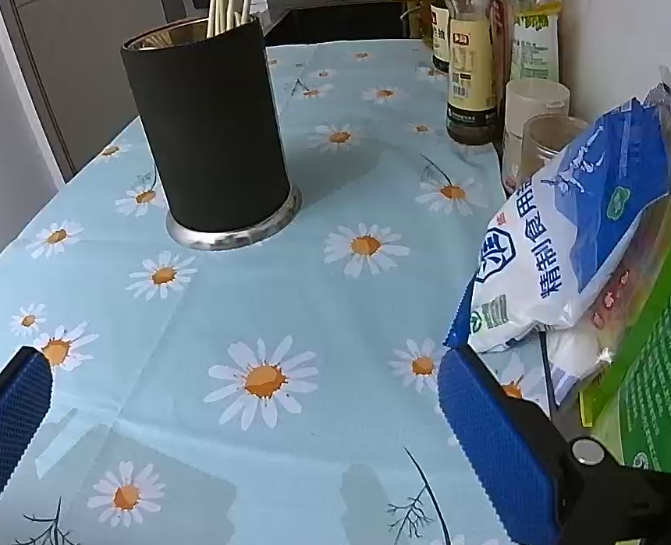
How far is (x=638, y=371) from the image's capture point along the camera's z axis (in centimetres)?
17.1

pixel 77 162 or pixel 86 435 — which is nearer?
pixel 86 435

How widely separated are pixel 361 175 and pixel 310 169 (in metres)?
0.05

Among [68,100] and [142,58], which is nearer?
[142,58]

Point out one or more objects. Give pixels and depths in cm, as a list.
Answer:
- chopsticks (230, 3): 32.3 cm

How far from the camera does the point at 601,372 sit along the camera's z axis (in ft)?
0.74

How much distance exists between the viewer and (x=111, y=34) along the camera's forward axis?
129.6 centimetres

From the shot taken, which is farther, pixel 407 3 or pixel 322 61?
pixel 407 3

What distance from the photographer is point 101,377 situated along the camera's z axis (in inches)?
10.97

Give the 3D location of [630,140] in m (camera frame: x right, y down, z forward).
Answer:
(0.149, -0.058, 0.198)

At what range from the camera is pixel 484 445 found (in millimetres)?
93

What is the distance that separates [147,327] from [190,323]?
31mm

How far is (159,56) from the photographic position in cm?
27.5

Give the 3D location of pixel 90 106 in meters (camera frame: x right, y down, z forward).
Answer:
(-0.869, -0.595, 1.489)

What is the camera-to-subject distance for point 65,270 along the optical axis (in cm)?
36.5

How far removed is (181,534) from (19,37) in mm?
1793

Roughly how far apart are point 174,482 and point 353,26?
1.17 meters

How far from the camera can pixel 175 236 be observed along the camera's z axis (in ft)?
1.26
